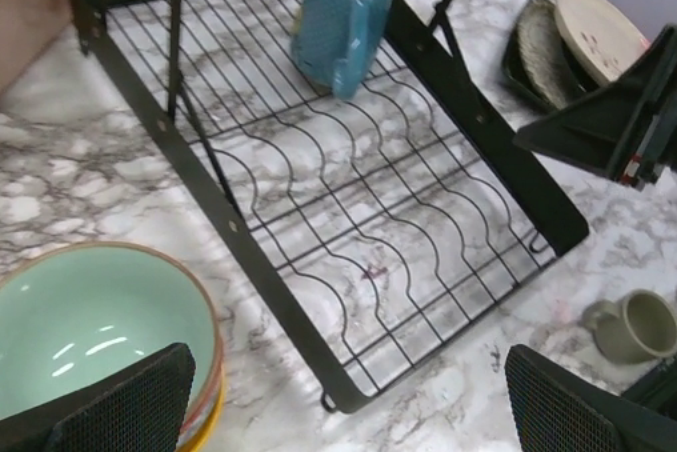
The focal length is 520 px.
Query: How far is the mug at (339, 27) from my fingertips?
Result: approx. 0.379 metres
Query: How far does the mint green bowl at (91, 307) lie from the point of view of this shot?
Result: approx. 0.277 metres
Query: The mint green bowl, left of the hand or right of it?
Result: left
